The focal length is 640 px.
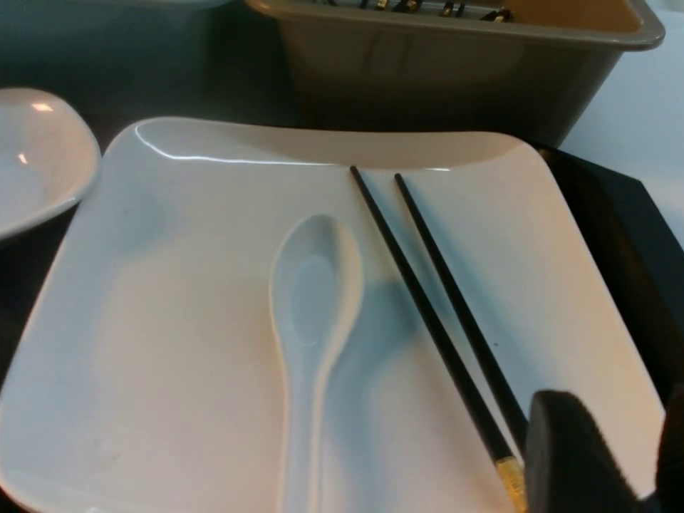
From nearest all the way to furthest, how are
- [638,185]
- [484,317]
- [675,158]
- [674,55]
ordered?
[484,317], [638,185], [675,158], [674,55]

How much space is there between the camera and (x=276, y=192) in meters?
0.346

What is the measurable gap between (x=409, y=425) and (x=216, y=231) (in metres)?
0.138

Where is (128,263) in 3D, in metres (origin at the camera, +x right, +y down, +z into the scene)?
(-0.096, 0.003, 0.302)

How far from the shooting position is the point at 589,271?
12.08 inches

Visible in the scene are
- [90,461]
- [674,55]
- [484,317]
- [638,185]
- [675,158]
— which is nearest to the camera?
[90,461]

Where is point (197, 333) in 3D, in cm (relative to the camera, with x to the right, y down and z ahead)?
(-6.0, 3.2, 27.3)

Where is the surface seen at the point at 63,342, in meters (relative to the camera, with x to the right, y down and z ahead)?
(-0.109, 0.034, 0.264)

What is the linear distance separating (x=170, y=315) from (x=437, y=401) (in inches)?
4.65

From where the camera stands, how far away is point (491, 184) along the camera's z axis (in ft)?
1.176

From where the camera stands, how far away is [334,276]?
0.302 metres

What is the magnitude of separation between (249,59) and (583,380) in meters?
0.245

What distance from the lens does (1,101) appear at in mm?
356

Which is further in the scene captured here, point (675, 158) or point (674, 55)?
point (674, 55)

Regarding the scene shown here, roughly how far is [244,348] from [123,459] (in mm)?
62

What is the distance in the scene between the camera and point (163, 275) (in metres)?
0.297

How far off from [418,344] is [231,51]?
0.643 feet

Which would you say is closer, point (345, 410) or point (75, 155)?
point (345, 410)

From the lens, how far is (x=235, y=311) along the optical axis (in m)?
0.283

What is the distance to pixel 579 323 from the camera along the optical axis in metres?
0.286

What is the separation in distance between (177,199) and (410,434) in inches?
6.82

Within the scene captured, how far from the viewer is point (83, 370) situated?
257 mm

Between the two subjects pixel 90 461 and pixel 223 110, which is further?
pixel 223 110
